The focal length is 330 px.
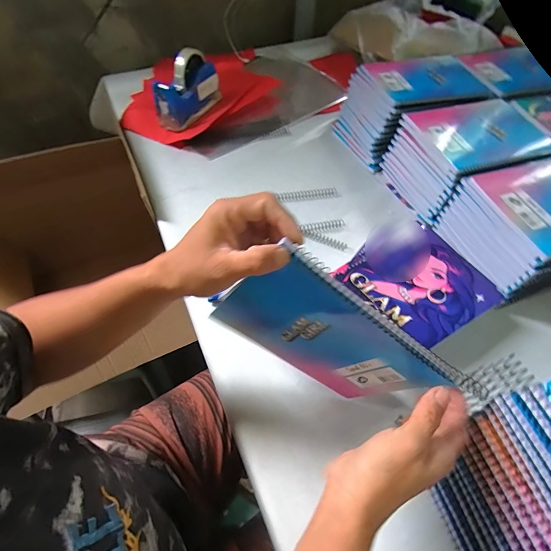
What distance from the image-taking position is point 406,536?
0.327 meters

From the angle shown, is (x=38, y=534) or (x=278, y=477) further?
(x=278, y=477)

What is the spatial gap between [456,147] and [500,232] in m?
0.152

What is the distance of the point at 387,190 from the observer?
0.611 metres

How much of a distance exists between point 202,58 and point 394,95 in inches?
15.98

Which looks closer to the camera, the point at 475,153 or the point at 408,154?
the point at 475,153

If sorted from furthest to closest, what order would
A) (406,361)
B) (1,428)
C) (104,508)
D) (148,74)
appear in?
1. (148,74)
2. (406,361)
3. (104,508)
4. (1,428)

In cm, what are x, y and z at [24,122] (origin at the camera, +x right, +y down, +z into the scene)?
(-70.4, -43.0, 91.7)

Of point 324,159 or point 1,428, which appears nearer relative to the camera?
point 1,428

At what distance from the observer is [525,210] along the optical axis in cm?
42.7

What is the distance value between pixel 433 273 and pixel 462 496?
25.5cm

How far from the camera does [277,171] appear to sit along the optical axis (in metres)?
0.666

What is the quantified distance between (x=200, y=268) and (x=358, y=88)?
1.907 feet

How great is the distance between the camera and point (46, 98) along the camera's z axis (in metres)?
0.878

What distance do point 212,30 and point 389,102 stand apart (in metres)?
0.647

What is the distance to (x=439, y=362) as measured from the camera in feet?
0.903

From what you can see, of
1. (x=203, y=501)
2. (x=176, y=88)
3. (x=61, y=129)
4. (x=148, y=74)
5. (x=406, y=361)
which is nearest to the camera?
(x=406, y=361)

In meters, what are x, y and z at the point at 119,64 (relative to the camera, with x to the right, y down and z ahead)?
(-0.435, -0.591, 0.913)

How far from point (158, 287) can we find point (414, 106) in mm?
536

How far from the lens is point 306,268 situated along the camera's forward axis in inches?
9.91

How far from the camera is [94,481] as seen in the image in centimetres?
24.5

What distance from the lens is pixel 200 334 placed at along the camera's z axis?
0.436 m

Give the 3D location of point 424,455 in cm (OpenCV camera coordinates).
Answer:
(10.3, 12.5, 22.7)
